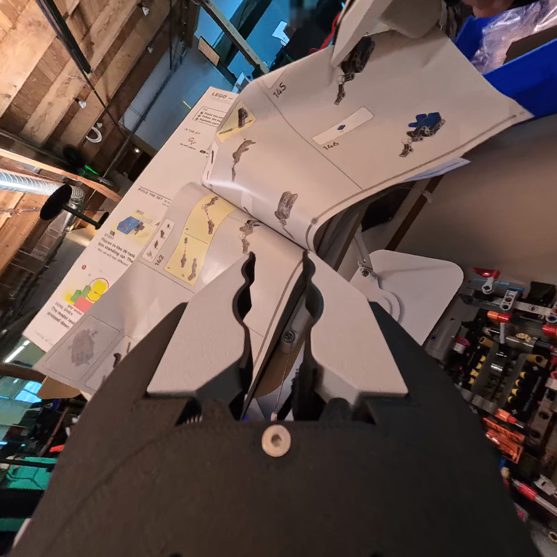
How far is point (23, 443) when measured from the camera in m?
3.821

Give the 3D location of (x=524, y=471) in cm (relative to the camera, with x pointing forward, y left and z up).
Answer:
(18.4, -19.4, -15.2)

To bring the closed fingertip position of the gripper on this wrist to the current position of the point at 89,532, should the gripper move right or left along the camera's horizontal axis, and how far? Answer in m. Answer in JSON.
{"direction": "left", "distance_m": 0.031}

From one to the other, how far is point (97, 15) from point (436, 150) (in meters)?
6.265

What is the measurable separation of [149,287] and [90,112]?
22.725 feet

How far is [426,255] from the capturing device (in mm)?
358

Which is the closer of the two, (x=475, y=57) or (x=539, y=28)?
(x=539, y=28)

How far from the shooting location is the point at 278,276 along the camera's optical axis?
210 millimetres

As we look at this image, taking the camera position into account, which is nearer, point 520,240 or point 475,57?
point 520,240

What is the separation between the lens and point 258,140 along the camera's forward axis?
234 millimetres

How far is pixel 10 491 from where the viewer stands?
0.538 meters

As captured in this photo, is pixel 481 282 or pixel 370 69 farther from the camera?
pixel 481 282

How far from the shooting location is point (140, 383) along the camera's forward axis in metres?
0.064

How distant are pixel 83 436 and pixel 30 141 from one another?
19.965 ft

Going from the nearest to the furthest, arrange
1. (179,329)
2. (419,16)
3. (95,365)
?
(179,329) < (419,16) < (95,365)

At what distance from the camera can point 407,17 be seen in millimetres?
172

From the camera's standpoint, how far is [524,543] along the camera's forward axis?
40mm

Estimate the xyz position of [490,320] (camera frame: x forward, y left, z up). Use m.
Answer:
(0.248, -0.225, -0.045)

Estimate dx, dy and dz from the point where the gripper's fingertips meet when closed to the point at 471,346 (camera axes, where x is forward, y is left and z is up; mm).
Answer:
(88, -198, -86)

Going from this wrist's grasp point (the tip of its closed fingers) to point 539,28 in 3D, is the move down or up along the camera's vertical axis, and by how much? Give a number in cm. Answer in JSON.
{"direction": "up", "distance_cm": 35.9}

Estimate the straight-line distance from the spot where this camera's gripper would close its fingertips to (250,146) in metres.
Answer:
0.148

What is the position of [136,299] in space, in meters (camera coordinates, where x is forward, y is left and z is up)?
(0.250, 0.152, -0.023)

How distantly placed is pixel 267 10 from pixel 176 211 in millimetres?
7027

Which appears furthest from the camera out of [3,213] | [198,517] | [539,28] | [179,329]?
[3,213]

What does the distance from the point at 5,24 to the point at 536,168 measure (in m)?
4.990

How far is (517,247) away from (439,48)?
23.4cm

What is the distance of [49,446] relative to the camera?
348.3cm
